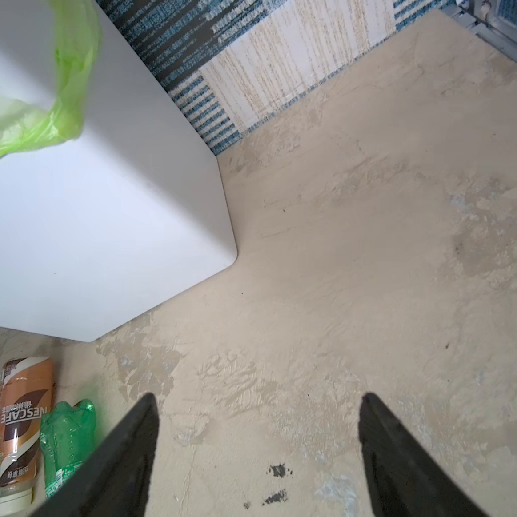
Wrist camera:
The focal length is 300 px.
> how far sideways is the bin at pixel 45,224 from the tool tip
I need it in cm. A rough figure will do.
It's 17 centimetres left.
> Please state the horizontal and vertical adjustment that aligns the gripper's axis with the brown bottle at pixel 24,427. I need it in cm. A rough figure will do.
The gripper should go 29 centimetres left and 27 centimetres down.
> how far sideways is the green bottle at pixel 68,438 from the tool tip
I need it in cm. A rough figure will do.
It's 20 centimetres left.
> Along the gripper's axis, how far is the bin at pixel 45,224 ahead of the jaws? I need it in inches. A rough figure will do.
Roughly 7 inches.
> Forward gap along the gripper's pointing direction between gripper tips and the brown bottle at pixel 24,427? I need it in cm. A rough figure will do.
Something like 18 centimetres.
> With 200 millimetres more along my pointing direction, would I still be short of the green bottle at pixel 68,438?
no
